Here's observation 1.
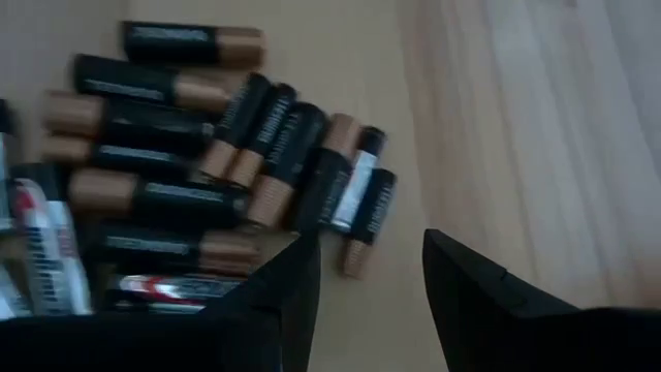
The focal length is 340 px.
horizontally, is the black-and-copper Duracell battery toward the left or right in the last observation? left
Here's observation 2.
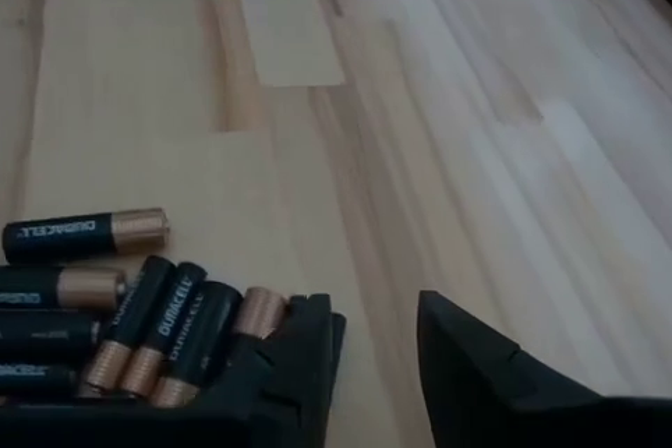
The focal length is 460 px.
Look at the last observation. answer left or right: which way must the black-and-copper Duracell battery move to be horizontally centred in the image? right
